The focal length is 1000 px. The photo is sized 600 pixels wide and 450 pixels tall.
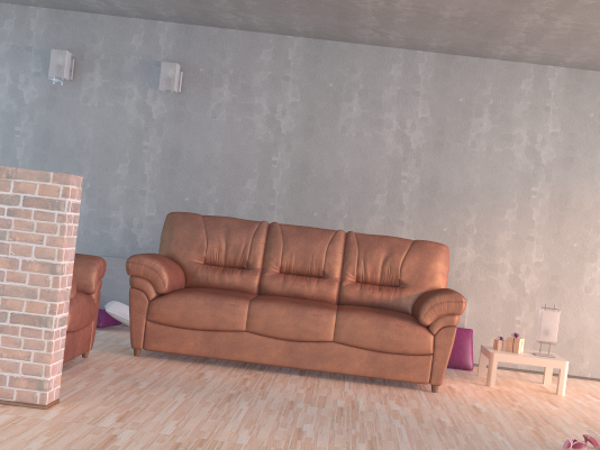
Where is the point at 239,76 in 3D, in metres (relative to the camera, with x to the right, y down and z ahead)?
(-0.48, -1.19, 8.10)

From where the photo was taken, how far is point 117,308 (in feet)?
24.9

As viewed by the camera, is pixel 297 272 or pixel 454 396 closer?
pixel 454 396

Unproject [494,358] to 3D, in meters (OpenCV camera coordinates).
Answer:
(1.35, 0.93, 6.86)

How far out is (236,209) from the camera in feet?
26.5

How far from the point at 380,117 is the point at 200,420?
4027mm

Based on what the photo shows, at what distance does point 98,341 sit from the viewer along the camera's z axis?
6.88 meters

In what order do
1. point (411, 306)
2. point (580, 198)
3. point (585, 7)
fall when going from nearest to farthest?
point (585, 7) < point (411, 306) < point (580, 198)

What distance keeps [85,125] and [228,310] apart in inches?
103

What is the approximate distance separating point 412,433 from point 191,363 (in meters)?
1.98

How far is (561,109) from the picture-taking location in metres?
7.97

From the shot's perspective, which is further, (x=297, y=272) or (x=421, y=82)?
(x=421, y=82)

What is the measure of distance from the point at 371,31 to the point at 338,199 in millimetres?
1365

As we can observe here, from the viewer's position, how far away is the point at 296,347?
6315 mm

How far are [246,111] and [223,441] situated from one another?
14.1ft

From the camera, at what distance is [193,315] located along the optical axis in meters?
6.32

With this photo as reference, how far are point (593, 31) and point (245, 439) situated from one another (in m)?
3.90

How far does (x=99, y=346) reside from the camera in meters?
6.67

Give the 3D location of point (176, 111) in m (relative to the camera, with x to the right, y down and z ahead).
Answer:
(-0.99, -0.91, 8.12)

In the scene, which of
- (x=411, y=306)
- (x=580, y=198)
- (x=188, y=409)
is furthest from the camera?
(x=580, y=198)

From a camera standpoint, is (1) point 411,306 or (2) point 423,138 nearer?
(1) point 411,306

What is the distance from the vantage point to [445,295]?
6.27m

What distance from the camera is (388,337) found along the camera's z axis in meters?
6.26
